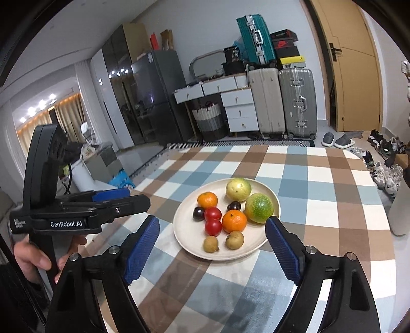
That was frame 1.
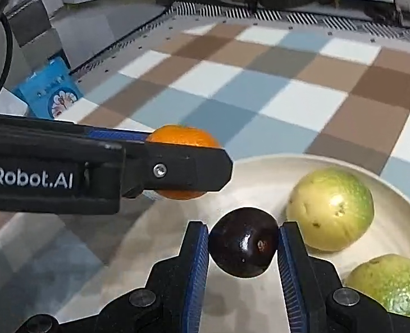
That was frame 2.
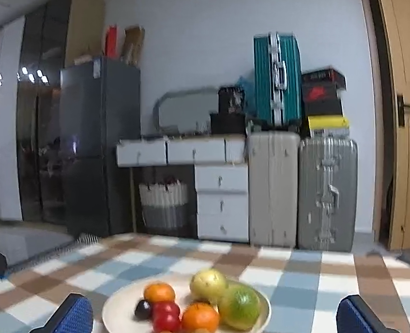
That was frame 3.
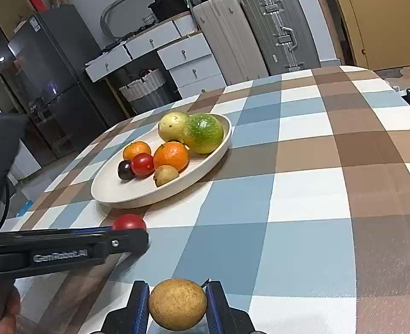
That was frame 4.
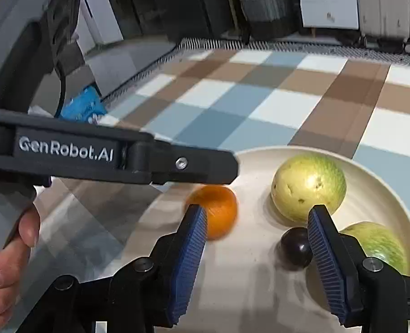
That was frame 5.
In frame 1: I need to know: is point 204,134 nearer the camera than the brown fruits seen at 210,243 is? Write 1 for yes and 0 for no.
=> 0
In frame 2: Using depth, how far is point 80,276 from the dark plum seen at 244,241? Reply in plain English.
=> Just about 0.17 m.
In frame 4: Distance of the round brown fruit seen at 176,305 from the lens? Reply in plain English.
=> I'd say 0.10 m.
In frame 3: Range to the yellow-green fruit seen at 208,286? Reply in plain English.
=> Estimated at 0.35 m.
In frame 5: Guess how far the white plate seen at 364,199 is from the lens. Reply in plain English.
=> 0.17 m, roughly.
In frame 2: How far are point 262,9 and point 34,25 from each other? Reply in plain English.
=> Looks like 1.23 m.
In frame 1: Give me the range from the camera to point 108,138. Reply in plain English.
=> It's about 2.92 m away.
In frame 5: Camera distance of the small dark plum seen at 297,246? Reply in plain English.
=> About 0.16 m.
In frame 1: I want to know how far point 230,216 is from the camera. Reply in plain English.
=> It's 0.25 m away.
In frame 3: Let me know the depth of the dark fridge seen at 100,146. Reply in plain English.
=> It's about 2.18 m away.
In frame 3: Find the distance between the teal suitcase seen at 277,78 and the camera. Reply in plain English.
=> About 1.76 m.
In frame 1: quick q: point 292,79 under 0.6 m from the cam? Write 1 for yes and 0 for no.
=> 0
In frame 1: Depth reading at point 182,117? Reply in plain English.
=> 2.11 m.
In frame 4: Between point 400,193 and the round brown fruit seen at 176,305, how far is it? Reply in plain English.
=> The distance is about 0.19 m.
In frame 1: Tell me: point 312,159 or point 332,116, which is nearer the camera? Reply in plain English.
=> Point 312,159 is closer.
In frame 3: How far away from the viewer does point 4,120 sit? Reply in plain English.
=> 2.77 m, roughly.
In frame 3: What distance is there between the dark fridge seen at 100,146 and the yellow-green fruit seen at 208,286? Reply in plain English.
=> Estimated: 2.03 m.
